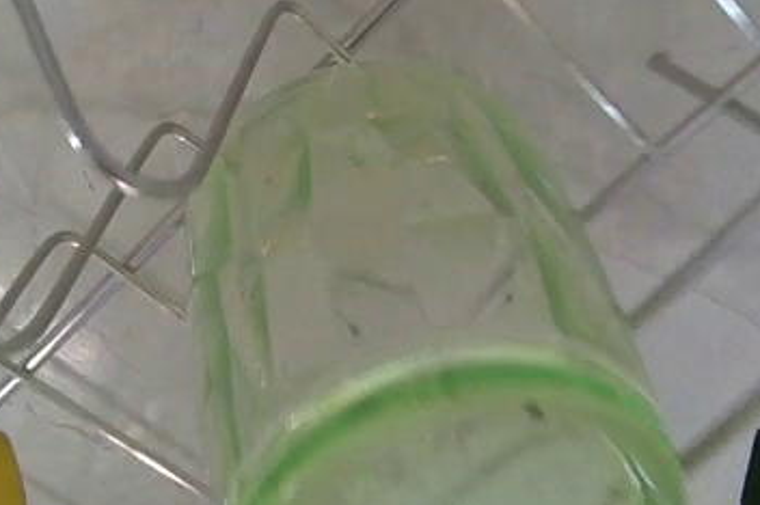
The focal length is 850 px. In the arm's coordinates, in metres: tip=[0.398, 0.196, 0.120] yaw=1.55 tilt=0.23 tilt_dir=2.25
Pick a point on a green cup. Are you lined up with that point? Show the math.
Green cup: at (426, 370)
Where the gripper would land: (384, 472)
Error right in the picture ≈ 0.005 m
Error up in the picture ≈ 0.011 m
Picture right, in the arm's axes = (cos(yaw), sin(yaw)) = (cos(1.55), sin(1.55)) = (0.021, 1.000)
Picture up, in the arm's axes = (-sin(yaw), cos(yaw)) = (-1.000, 0.021)
Move = error right · picture right + error up · picture up = 0.005 · (0.021, 1.000) + 0.011 · (-1.000, 0.021) = (-0.011, 0.005) m
Goal = tip + move = (0.398, 0.196) + (-0.011, 0.005) = (0.387, 0.201) m
Distance to move = √((-0.011)² + 0.005²) = 0.012 m
Lined up (within 0.02 m)? 0.012 < 0.02, so yes
